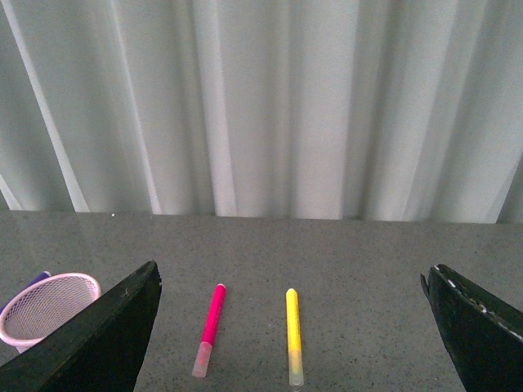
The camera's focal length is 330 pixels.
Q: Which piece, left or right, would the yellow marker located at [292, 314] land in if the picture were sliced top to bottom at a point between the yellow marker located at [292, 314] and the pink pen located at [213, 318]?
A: right
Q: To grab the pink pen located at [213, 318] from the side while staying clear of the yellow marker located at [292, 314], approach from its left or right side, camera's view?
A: left
